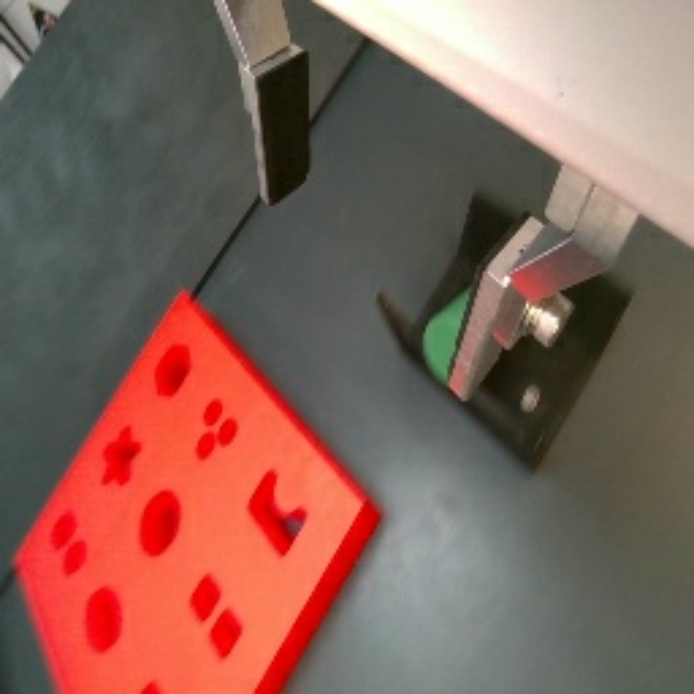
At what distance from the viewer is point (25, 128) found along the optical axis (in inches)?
15.01

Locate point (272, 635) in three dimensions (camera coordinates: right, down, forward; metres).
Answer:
(-0.043, 0.138, 0.272)

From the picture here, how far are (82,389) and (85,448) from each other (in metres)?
0.069

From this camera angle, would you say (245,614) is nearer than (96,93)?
Yes

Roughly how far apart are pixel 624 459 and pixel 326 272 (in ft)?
0.841

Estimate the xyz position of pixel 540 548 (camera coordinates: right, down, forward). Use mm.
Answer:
(132, 98, 276)

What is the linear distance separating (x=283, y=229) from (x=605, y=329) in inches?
11.40

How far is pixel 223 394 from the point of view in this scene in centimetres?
33.8

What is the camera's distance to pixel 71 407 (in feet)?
1.390

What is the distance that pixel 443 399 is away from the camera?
1.069ft

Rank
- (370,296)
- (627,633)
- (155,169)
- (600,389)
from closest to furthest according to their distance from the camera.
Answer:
(627,633) < (600,389) < (370,296) < (155,169)

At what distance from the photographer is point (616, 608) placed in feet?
0.831

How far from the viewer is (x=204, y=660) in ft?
0.931

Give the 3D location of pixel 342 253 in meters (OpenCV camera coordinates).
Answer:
(0.004, -0.067, 0.396)

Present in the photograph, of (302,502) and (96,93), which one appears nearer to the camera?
(302,502)

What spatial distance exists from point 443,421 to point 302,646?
0.160m

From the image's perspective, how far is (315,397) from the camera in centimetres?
36.5

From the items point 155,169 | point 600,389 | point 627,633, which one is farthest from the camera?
point 155,169

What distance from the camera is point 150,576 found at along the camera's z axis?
316 mm

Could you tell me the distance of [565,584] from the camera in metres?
0.266

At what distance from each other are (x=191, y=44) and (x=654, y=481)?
46.5 cm

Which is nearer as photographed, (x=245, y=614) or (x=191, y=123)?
(x=245, y=614)

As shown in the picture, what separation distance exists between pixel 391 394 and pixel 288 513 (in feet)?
0.355
